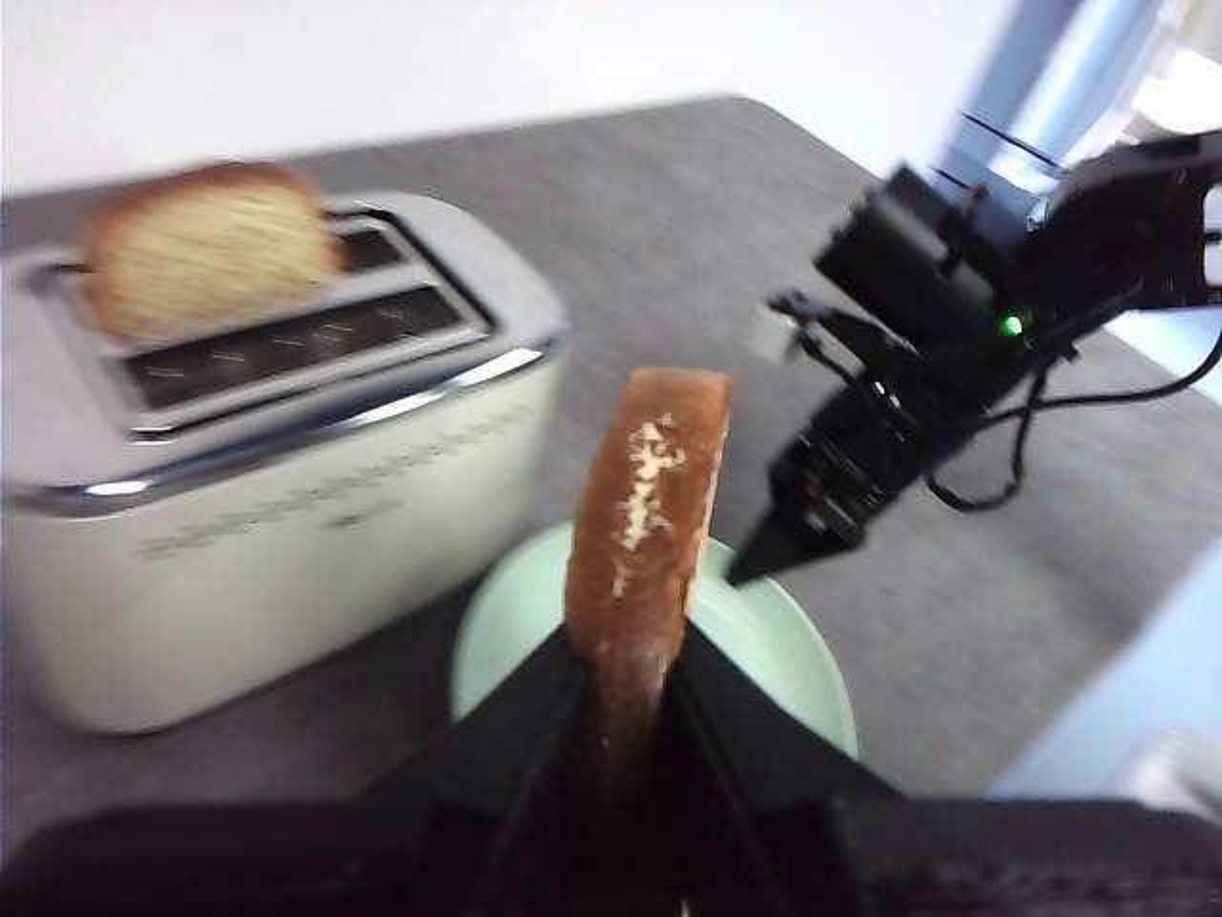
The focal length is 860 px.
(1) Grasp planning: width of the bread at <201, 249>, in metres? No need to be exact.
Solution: About 0.06 metres.
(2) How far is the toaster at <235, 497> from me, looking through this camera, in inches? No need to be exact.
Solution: About 13 inches.
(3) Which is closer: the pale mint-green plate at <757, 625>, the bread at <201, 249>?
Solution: The bread.
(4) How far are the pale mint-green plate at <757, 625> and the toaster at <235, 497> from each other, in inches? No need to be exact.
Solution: About 12 inches.
